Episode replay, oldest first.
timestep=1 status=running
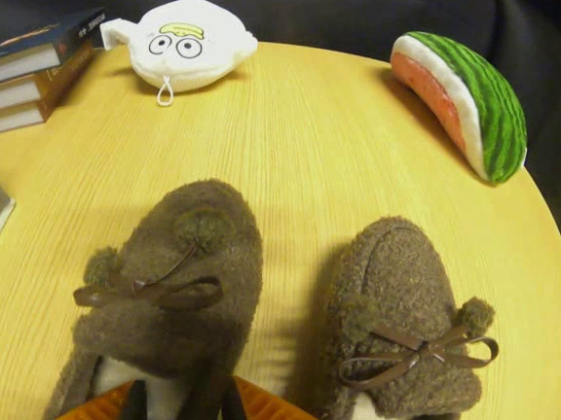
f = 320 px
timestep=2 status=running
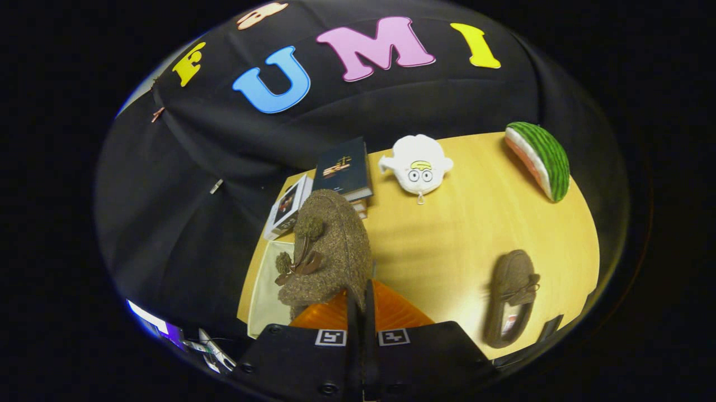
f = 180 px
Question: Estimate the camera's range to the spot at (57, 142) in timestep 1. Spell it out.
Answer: twenty-nine centimetres

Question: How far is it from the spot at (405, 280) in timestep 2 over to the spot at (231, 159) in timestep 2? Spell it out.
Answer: one hundred two centimetres

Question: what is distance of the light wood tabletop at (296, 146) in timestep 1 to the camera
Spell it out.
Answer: thirty-one centimetres

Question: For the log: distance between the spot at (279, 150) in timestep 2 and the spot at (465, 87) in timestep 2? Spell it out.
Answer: eighty-eight centimetres

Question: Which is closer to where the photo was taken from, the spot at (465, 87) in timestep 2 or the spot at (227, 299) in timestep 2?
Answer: the spot at (465, 87) in timestep 2

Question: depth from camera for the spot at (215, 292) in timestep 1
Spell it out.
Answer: fourteen centimetres

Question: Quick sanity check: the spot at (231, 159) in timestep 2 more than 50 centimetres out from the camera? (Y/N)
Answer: Y

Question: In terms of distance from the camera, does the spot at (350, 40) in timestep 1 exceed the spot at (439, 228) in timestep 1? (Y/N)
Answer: Y

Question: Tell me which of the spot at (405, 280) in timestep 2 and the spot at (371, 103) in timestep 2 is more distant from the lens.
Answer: the spot at (371, 103) in timestep 2

